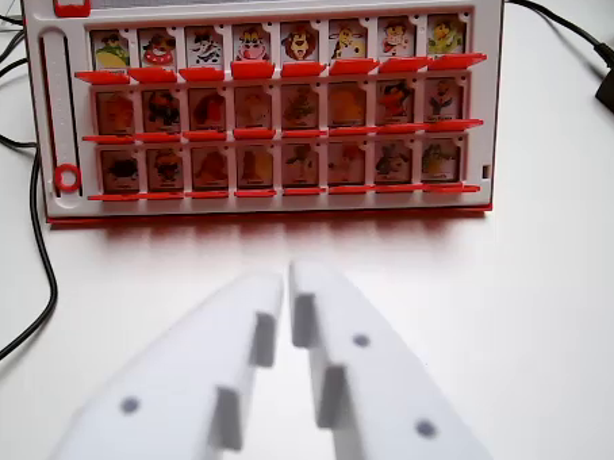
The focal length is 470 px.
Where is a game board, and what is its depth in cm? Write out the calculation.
Position in the image: (268, 68)
Opposite edges: (30, 71), (498, 71)
Size in the image = 498 - 30 = 468 px
Actual size ~ 30.3 cm
Distance = focal length * actual size / size in the image = 470 * 30.3 / 468 = 30.4 cm
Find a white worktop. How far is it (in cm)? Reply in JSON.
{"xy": [560, 325], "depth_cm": 27.2}
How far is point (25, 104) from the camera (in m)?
0.421
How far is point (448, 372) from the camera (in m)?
0.260
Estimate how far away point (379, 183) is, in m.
0.324
